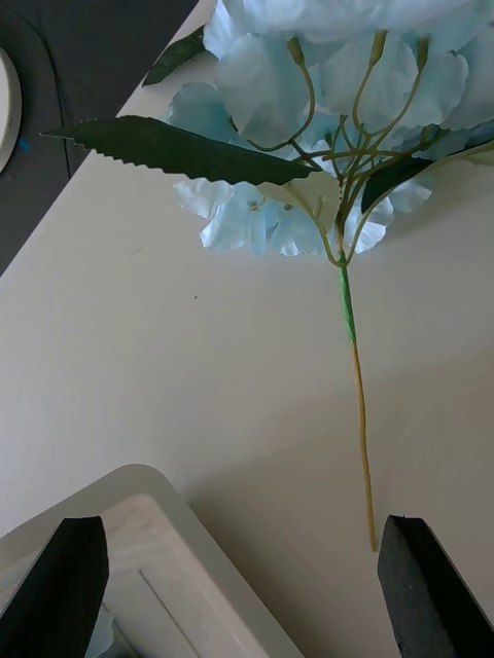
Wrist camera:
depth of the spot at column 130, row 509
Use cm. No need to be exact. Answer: 26
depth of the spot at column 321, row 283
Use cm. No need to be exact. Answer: 25
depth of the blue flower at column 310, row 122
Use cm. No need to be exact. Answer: 16
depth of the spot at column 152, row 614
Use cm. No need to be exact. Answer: 29
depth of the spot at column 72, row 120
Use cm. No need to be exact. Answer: 126
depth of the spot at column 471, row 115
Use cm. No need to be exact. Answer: 16
